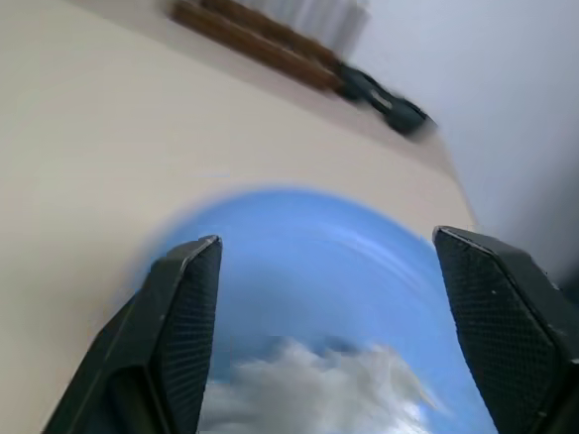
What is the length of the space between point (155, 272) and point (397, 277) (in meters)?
0.203

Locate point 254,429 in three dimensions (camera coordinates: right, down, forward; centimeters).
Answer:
(-1.3, 7.8, 14.1)

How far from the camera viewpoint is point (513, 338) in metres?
0.067

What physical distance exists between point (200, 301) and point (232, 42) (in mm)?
496

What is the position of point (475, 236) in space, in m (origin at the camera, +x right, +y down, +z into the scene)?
(0.043, 0.004, 0.089)

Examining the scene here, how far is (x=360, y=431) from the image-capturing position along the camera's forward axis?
156mm

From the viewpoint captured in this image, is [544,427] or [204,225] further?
[204,225]

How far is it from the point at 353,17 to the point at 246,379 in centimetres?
52.9

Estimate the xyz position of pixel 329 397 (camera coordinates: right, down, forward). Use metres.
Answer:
(0.017, 0.076, 0.161)

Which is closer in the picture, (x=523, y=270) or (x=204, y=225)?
(x=523, y=270)

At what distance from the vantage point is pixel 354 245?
0.836 ft

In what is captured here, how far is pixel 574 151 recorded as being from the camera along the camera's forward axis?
84.6 centimetres

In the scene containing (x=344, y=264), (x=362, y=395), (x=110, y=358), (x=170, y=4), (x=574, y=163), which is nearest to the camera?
(x=110, y=358)

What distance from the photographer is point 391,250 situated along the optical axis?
260mm

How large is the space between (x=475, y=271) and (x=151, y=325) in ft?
0.209

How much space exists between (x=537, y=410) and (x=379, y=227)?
0.207 metres

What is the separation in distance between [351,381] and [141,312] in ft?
0.432

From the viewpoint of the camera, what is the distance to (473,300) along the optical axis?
81mm

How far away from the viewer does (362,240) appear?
258 mm

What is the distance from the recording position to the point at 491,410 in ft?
0.240

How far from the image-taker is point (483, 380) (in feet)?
0.250

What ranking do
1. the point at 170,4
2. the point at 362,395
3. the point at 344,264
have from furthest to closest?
the point at 170,4, the point at 344,264, the point at 362,395

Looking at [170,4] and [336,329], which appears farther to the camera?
[170,4]
